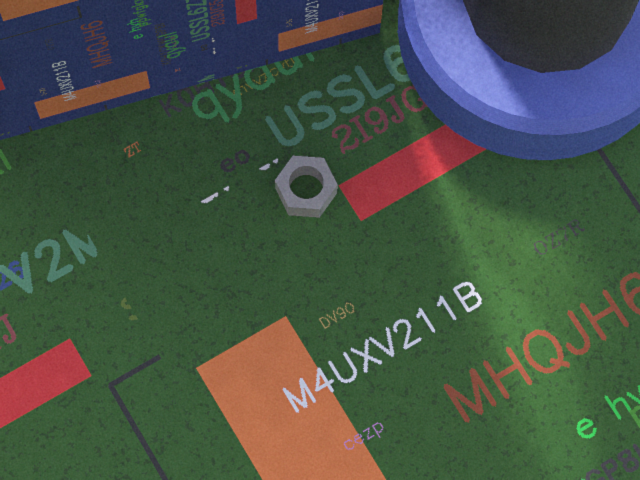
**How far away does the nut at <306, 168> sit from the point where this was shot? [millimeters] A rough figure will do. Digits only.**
676

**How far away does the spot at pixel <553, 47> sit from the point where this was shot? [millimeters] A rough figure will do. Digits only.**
635

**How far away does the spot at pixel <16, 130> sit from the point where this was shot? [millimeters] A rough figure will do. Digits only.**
680

